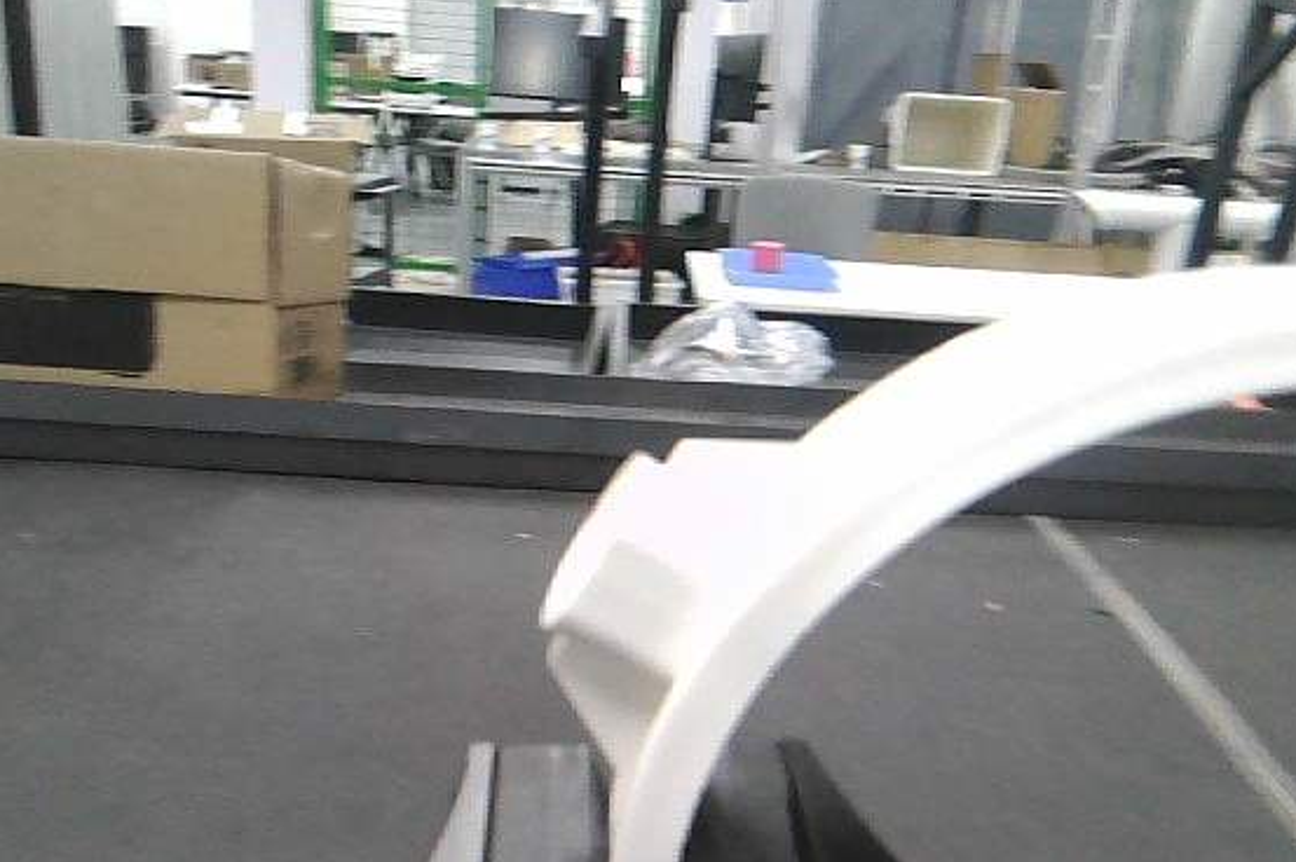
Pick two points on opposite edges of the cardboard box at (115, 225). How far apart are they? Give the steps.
Real span ≈ 13.1 cm
Opposite edges: (111, 290), (122, 145)
Span in pixels = √((122 − 111)² + (290 − 145)²) = 145 px
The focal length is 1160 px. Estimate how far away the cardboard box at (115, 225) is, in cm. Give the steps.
Distance = focal length × real span / span in pixels = 1160 × 13.1 / 145 = 104.8 cm
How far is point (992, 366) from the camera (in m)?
0.091
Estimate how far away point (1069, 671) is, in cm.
83.3
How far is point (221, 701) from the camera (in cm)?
73.6
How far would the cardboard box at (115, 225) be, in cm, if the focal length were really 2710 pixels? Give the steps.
Distance = focal length × real span / span in pixels = 2710 × 13.1 / 145 = 244.8 cm
